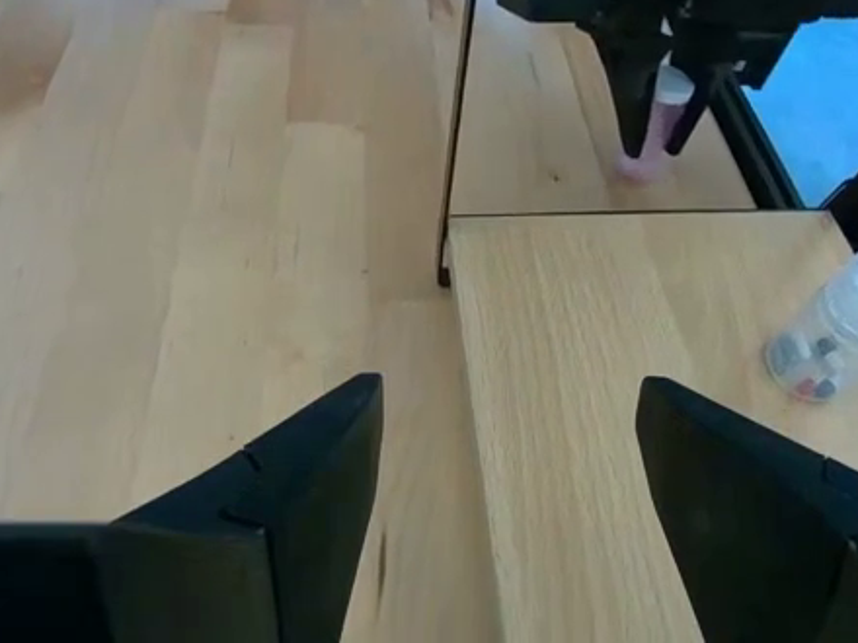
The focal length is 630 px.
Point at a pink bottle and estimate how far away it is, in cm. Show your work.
Pixel: (638, 168)
Edges: (634, 180), (682, 73)
Size in pixels = sqrt((682 - 634)^2 + (180 - 73)^2) = 117 px
True size ≈ 7.0 cm
Depth = focal length * true size / size in pixels = 630 * 7.0 / 117 = 37.7 cm
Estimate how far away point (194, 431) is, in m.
0.269
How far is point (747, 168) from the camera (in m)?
0.404
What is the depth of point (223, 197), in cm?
34.2
